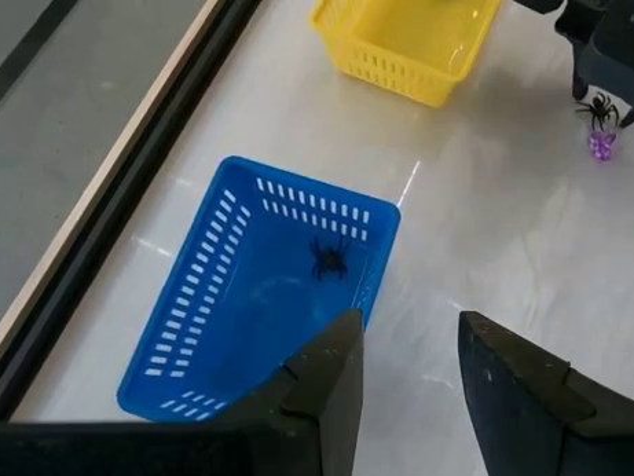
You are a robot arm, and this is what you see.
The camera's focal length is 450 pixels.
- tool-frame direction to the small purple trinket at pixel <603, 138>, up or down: up
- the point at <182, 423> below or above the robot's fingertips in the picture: below
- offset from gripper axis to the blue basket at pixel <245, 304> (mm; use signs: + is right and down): (-96, 80)
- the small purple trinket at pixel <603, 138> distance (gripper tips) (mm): 299
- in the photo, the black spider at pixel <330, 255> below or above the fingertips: above
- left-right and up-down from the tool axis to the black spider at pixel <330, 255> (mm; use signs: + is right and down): (-39, 50)
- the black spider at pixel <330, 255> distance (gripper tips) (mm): 199
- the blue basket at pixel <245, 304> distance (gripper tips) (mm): 213
